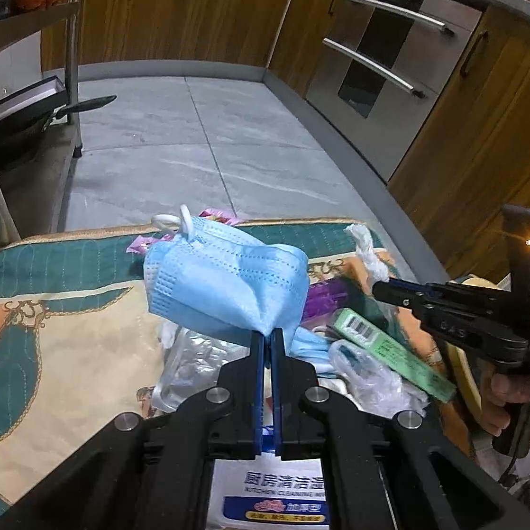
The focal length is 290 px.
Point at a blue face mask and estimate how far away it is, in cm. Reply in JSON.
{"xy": [224, 284], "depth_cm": 12.3}
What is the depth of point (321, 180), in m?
0.896
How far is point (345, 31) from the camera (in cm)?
76.3
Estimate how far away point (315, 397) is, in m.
0.076
